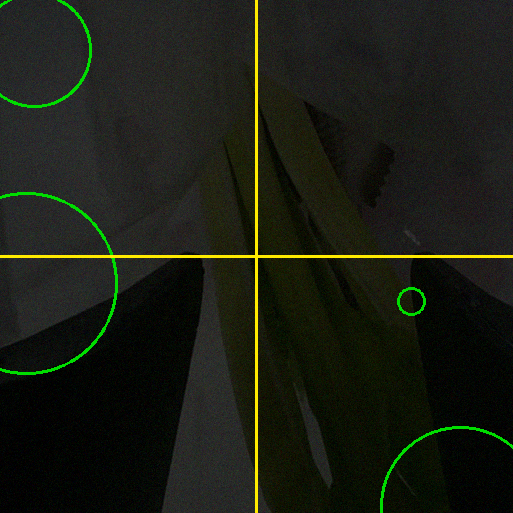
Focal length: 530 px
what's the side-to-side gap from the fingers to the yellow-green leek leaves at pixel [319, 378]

0.4 cm to the right

